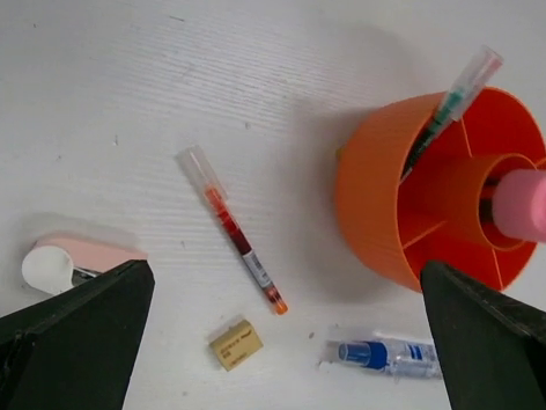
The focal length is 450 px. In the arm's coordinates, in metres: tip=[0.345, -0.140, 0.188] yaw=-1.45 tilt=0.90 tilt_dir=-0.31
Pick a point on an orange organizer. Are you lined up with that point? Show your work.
Orange organizer: pixel (458, 171)
Spot straight below the gripper: (175, 221)
Offset right in the picture ≈ 0.156 m
Offset up in the picture ≈ 0.031 m
Picture right, in the arm's axes = (cos(yaw), sin(yaw)) = (cos(-1.45), sin(-1.45)) = (0.121, -0.993)
Picture up, in the arm's axes = (-sin(yaw), cos(yaw)) = (0.993, 0.121)
Move = offset right × picture right + offset up × picture up = 0.156 × (0.121, -0.993) + 0.031 × (0.993, 0.121) = (0.050, -0.151) m
New position = tip + move = (0.345, -0.140) + (0.050, -0.151) = (0.395, -0.291) m
Distance to move = √(0.050² + (-0.151)²) = 0.159 m
Lined up (within 0.02 m)? 0.159 ≥ 0.02, so no
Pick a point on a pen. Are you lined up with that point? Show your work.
Pen: pixel (193, 161)
Spot straight below the gripper: (175, 221)
Offset right in the picture ≈ 0.013 m
Offset up in the picture ≈ 0.041 m
Picture right, in the arm's axes = (cos(yaw), sin(yaw)) = (cos(-1.45), sin(-1.45)) = (0.121, -0.993)
Picture up, in the arm's axes = (-sin(yaw), cos(yaw)) = (0.993, 0.121)
Move = offset right × picture right + offset up × picture up = 0.013 × (0.121, -0.993) + 0.041 × (0.993, 0.121) = (0.042, -0.008) m
New position = tip + move = (0.345, -0.140) + (0.042, -0.008) = (0.387, -0.148) m
Distance to move = √(0.042² + (-0.008)²) = 0.043 m
Lined up (within 0.02 m)? 0.043 ≥ 0.02, so no
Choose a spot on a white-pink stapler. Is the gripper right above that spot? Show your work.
White-pink stapler: pixel (63, 260)
Spot straight below the gripper: (175, 221)
Offset right in the picture ≈ -0.068 m
Offset up in the picture ≈ -0.015 m
Picture right, in the arm's axes = (cos(yaw), sin(yaw)) = (cos(-1.45), sin(-1.45)) = (0.121, -0.993)
Picture up, in the arm's axes = (-sin(yaw), cos(yaw)) = (0.993, 0.121)
Move = offset right × picture right + offset up × picture up = -0.068 × (0.121, -0.993) + (-0.015) × (0.993, 0.121) = (-0.023, 0.066) m
New position = tip + move = (0.345, -0.140) + (-0.023, 0.066) = (0.322, -0.074) m
Distance to move = √((-0.023)² + 0.066²) = 0.070 m
Lined up (within 0.02 m)? 0.070 ≥ 0.02, so no
